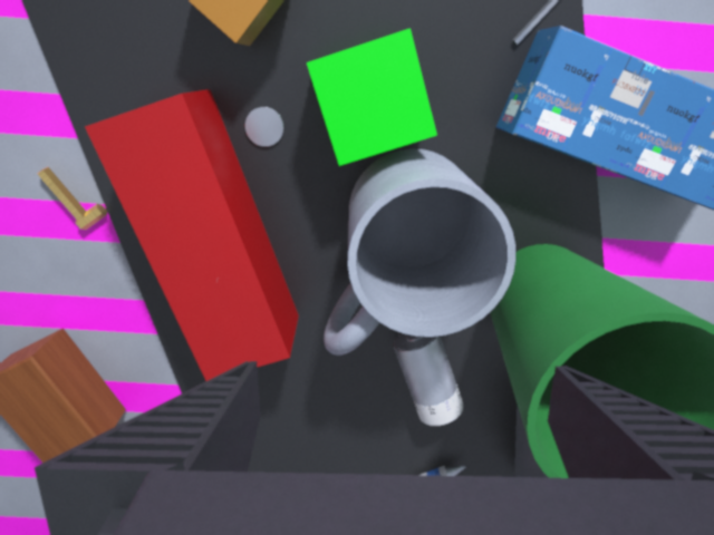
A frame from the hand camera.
Prompt: Between the box at [616, 114] and the spot at [233, 369], what's the distance?
(A) 1.8 inches
(B) 16.8 inches
(C) 8.0 inches
(D) 3.8 inches
Response: C

Prompt: What's the depth of the hex key at [71, 202] in this frame?
(A) 6.6 inches
(B) 4.0 inches
(C) 18.0 inches
(D) 10.9 inches
Response: D

Prompt: From where this photo was taken, how far away is the spot at [708, 143]?
(A) 1.3 inches
(B) 9.6 inches
(C) 2.5 inches
(D) 4.9 inches
Response: B

Prompt: Estimate the camera's range to the cup at [626, 358].
(A) 22.8 inches
(B) 10.2 inches
(C) 15.2 inches
Response: B

Prompt: Which one is more distant from the lens: the mug at [420, 251] or the box at [616, 114]?
(A) the box
(B) the mug
Response: B

Prompt: In this picture, how far from the camera is the battery at [428, 378]?
(A) 22.0 inches
(B) 11.4 inches
Response: B

Prompt: I want to know how far the coin at [264, 126] is from the camera.
(A) 10.5 inches
(B) 5.2 inches
Response: A

Prompt: Estimate how far from the lens the block at [373, 97] is.
(A) 8.8 inches
(B) 4.4 inches
(C) 2.3 inches
Response: A

